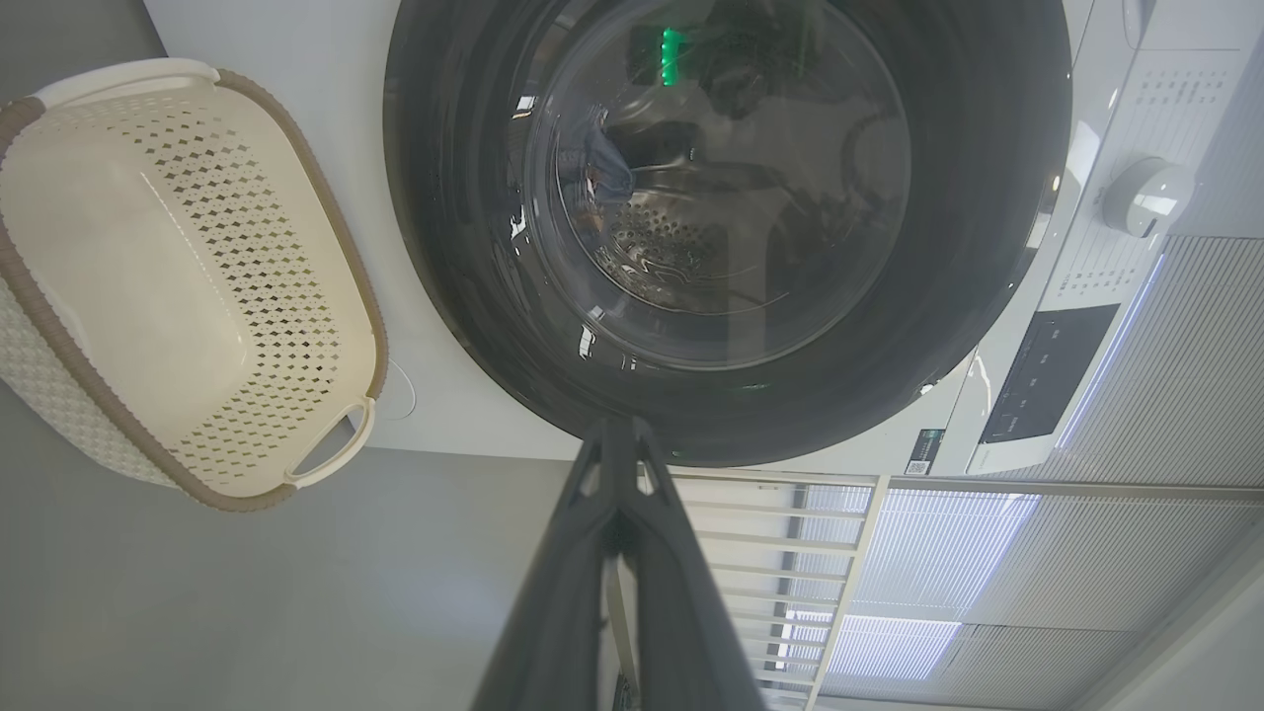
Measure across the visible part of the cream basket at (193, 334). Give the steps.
True span ~ 27.2 cm
Endpoints: (193, 61), (193, 497)
Apparent span = 497 - 61 = 436 px
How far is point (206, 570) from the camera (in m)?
0.420
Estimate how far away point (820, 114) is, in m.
0.350
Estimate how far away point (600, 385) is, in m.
0.435
